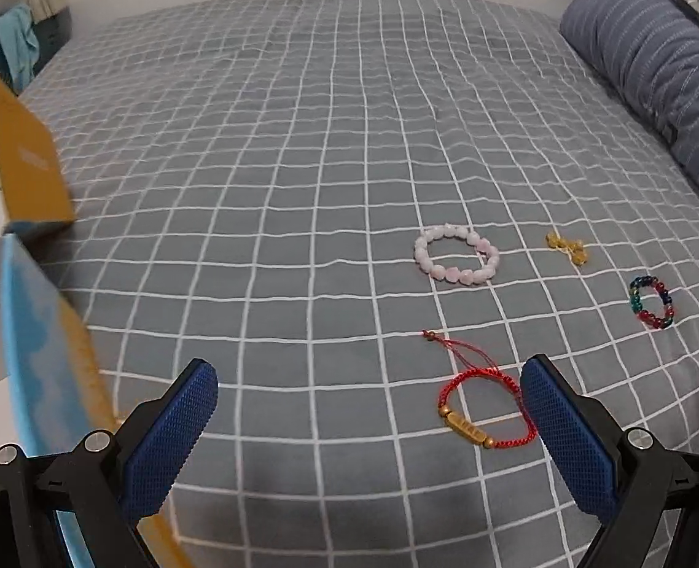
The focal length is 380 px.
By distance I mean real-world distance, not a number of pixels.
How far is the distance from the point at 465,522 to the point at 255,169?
38.9 centimetres

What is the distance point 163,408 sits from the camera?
0.083 metres

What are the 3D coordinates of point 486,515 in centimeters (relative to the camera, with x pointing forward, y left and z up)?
(19.1, -8.2, -14.5)

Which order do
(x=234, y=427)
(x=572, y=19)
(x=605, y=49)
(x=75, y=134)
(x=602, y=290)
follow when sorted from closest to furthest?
(x=234, y=427) < (x=602, y=290) < (x=75, y=134) < (x=605, y=49) < (x=572, y=19)

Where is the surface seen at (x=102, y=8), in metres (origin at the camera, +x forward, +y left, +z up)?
(0.733, 0.778, 0.820)

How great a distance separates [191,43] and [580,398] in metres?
0.909

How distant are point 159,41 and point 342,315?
33.22 inches

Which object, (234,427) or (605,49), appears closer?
(234,427)

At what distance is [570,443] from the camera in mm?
74

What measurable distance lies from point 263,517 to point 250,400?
0.259ft

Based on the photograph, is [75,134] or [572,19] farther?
[572,19]

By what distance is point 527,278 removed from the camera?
0.303 metres

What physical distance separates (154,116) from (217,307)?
411 millimetres

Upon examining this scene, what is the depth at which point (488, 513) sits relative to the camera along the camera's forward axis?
7.54 inches

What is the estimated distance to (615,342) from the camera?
26.0 cm

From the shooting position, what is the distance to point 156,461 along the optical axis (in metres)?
0.073

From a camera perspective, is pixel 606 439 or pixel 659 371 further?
pixel 659 371

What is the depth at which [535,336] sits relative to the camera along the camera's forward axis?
26.6 cm

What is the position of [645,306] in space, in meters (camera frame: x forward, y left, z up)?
(0.279, -0.282, -0.027)

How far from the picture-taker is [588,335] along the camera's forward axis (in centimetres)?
26.5

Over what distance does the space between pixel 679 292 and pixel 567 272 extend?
14.8 centimetres

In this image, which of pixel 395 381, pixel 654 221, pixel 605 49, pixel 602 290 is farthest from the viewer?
pixel 605 49

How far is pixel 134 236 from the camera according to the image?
33.1cm
